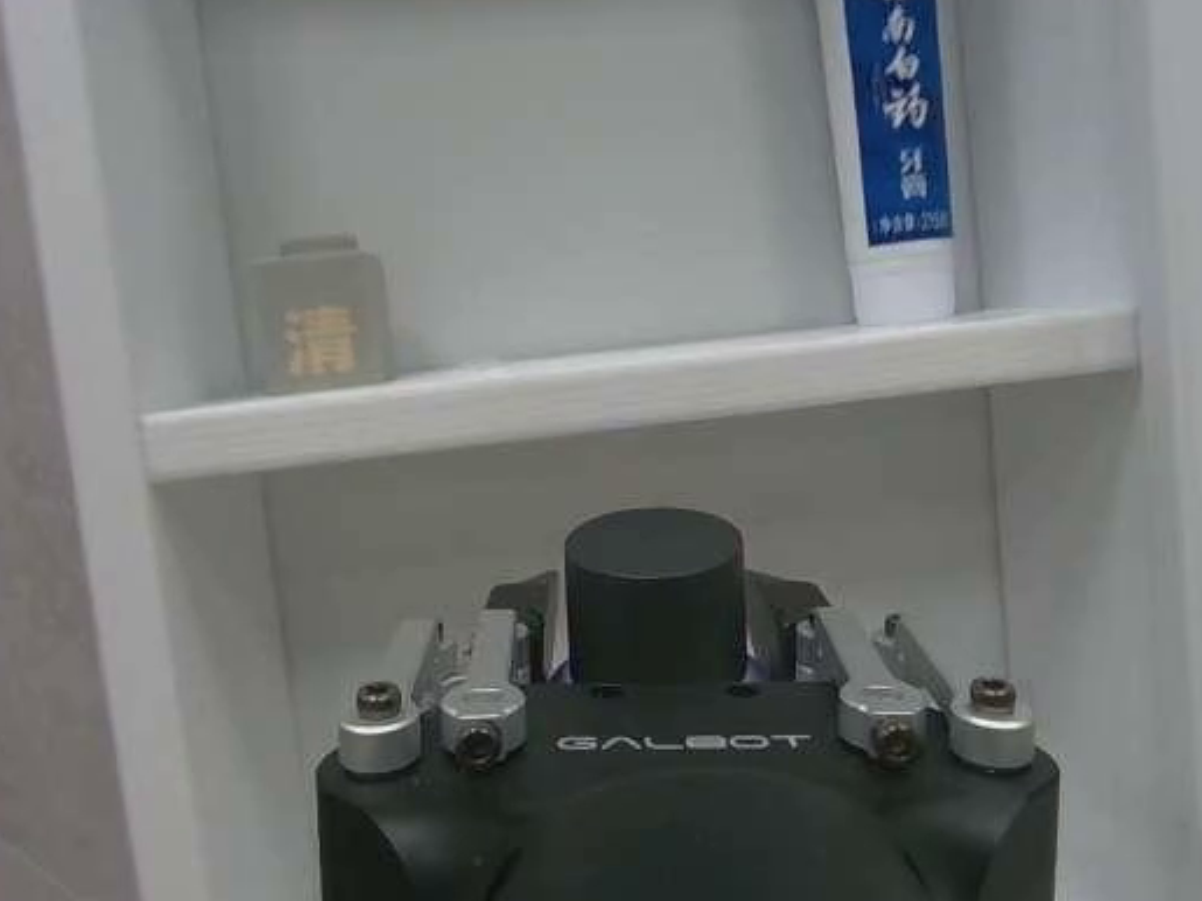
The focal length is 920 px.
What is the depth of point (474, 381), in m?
0.24
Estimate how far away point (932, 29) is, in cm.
28.3
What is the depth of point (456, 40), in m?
0.31
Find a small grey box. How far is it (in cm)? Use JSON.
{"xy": [318, 292], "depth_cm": 27.0}
